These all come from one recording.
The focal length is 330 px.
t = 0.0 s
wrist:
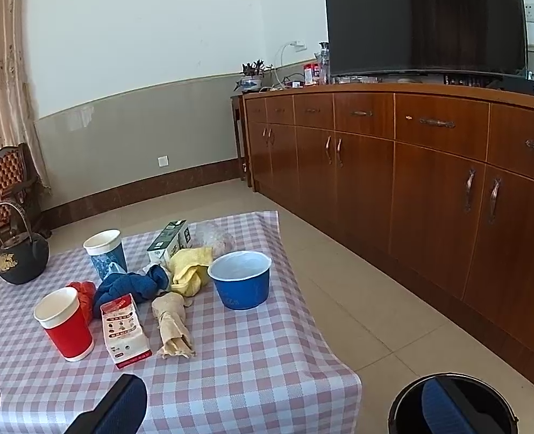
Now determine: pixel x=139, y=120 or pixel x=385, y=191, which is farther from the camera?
Pixel x=139, y=120.
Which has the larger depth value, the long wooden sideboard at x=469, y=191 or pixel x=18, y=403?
The long wooden sideboard at x=469, y=191.
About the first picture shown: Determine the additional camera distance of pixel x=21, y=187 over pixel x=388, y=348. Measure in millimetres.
~1025 millimeters.
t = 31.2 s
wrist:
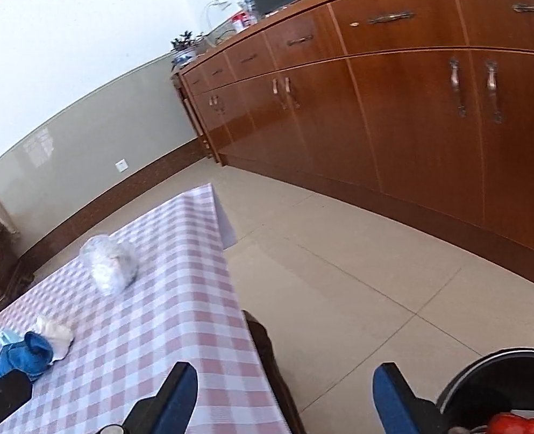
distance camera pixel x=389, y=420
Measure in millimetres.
~82 millimeters.
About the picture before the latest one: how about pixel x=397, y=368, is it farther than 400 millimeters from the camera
Yes.
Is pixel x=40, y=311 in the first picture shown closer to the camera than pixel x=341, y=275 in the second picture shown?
Yes.
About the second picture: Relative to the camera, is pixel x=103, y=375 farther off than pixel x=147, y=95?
No.
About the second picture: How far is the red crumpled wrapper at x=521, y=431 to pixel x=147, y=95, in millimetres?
~2831 millimeters.
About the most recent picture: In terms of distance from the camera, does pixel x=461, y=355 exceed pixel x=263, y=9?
No.
